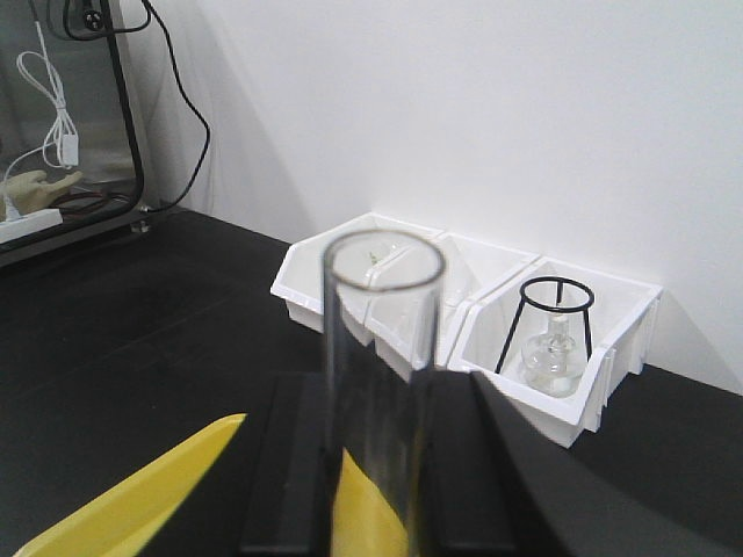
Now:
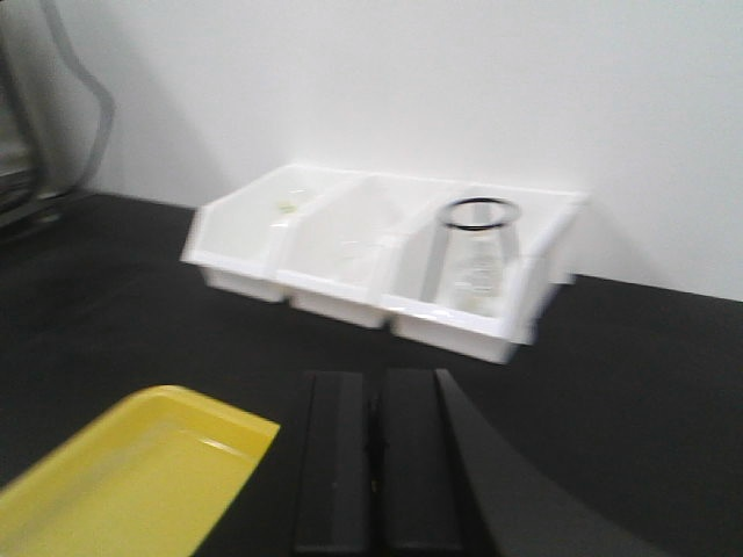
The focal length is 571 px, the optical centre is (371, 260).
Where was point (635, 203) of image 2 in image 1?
[713, 305]
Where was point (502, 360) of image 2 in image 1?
[566, 443]
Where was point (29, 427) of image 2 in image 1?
[118, 433]
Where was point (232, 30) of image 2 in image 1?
[339, 86]
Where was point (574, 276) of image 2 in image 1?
[642, 366]
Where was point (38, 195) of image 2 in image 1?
[139, 207]
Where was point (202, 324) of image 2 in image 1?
[277, 356]
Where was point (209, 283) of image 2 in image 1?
[285, 316]
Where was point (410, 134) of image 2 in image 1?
[494, 204]
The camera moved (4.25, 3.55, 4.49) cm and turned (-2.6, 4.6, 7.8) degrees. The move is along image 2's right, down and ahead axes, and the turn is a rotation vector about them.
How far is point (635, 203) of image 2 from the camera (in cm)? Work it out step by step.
In image 1: (713, 305)
Lens distortion: small
Corrected for the turn = (713, 305) rotated by (2.6, -4.6, -7.8) degrees = (654, 236)
Disparity in y = 236 - 203 = 33 px
Pixels from centre = 236 - 260 = -24 px
Depth = (focal length · move down - pixels from centre · move ahead) / disparity = (571 · 3.55 - (-24) · 4.49) / 33 = (2027.05 - (-107.76)) / 33 = 2134.81 / 33 = 64.7 cm
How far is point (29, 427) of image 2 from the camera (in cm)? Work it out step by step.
In image 1: (118, 433)
Lens distortion: small
Corrected for the turn = (118, 433) rotated by (2.6, -4.6, -7.8) degrees = (90, 448)
Disparity in x = 90 - 29 = 61 px
Pixels from centre = 90 - 371 = -281 px
Depth = (focal length · move right - pixels from centre · move ahead) / disparity = (571 · 4.25 - (-281) · 4.49) / 61 = (2426.75 - (-1261.69)) / 61 = 3688.44 / 61 = 60.5 cm
